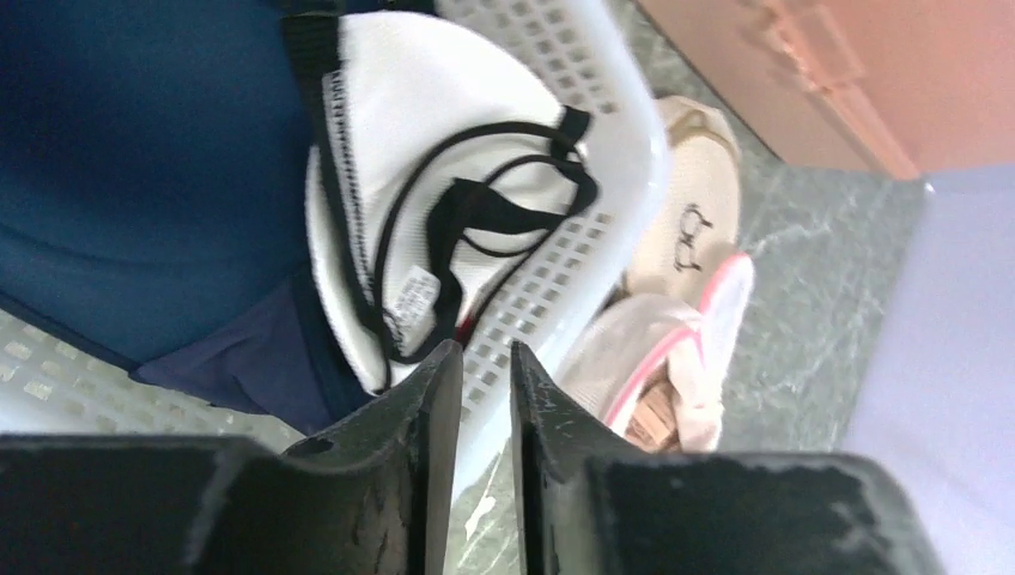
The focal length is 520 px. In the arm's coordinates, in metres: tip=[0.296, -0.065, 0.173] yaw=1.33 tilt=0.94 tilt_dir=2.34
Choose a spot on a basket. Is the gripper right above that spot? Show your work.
Basket: at (65, 394)
Spot straight below the gripper: (397, 317)
Error right in the picture ≈ -0.113 m
Error up in the picture ≈ -0.040 m
Picture right, in the arm's axes = (cos(yaw), sin(yaw)) = (cos(1.33), sin(1.33)) = (0.238, 0.971)
Picture up, in the arm's axes = (-sin(yaw), cos(yaw)) = (-0.971, 0.238)
Move = error right · picture right + error up · picture up = -0.113 · (0.238, 0.971) + (-0.040) · (-0.971, 0.238) = (0.012, -0.119) m
Target = tip + move = (0.296, -0.065) + (0.012, -0.119) = (0.308, -0.184) m
Distance to move = √(0.012² + (-0.119)²) = 0.120 m
Lined up (within 0.02 m)? 0.120 ≥ 0.02, so no
